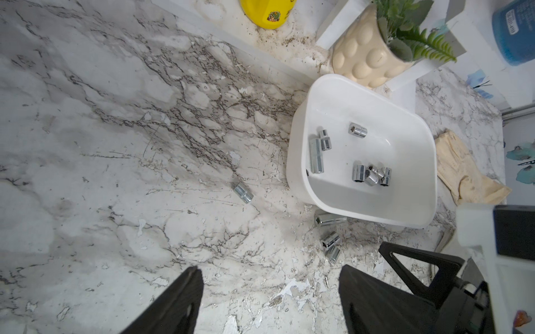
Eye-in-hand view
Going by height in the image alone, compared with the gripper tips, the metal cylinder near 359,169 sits higher.
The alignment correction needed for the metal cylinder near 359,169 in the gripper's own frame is 15 centimeters right and 5 centimeters down.
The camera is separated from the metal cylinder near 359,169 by 31 centimeters.
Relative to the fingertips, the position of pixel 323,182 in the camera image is higher.
